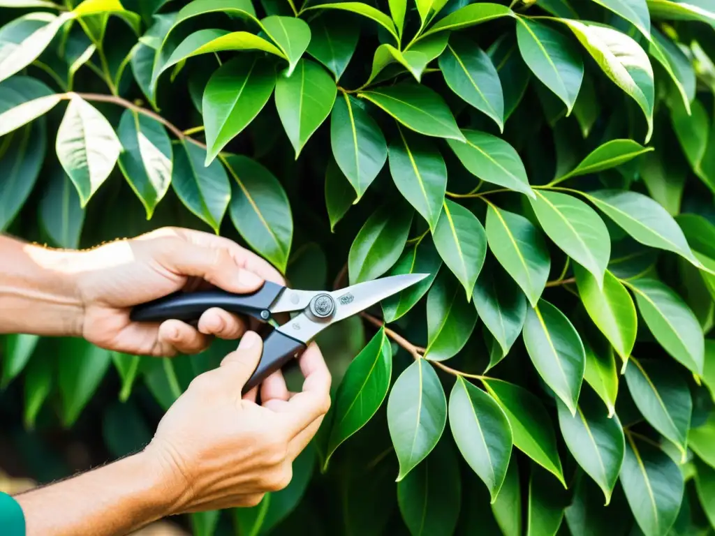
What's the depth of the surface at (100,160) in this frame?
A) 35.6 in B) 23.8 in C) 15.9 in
B) 23.8 in

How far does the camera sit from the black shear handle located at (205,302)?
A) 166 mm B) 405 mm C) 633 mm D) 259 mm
C) 633 mm

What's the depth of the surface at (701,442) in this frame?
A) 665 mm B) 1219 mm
A) 665 mm

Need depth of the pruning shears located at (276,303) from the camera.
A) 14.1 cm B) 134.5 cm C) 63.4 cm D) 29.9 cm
C) 63.4 cm

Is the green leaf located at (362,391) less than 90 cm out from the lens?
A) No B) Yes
B) Yes

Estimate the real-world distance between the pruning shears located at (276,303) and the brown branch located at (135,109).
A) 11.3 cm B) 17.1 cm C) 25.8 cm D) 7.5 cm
B) 17.1 cm

